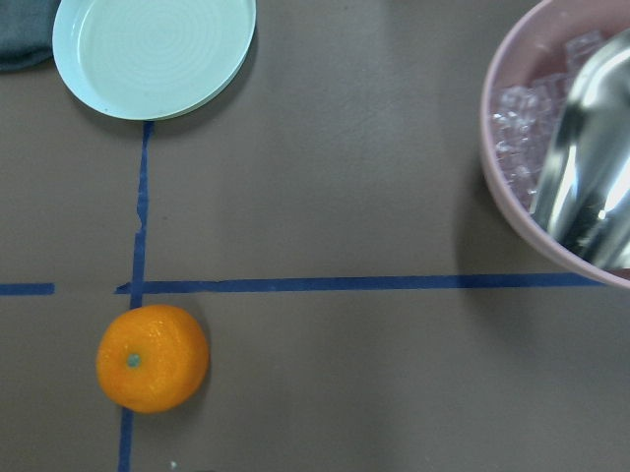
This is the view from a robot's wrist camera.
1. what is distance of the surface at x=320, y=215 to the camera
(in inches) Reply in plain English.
The distance from the camera to the surface at x=320, y=215 is 13.4 in.
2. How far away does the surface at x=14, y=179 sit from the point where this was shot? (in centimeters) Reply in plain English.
In camera coordinates, the surface at x=14, y=179 has a depth of 37.2 cm.
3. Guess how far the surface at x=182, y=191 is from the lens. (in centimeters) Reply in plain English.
The surface at x=182, y=191 appears at a camera distance of 35.6 cm.
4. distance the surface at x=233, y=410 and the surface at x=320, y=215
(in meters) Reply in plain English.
The straight-line distance between the surface at x=233, y=410 and the surface at x=320, y=215 is 0.151 m.
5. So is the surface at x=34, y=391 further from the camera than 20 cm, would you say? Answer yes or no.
Yes.
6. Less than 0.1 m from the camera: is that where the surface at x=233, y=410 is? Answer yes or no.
No.
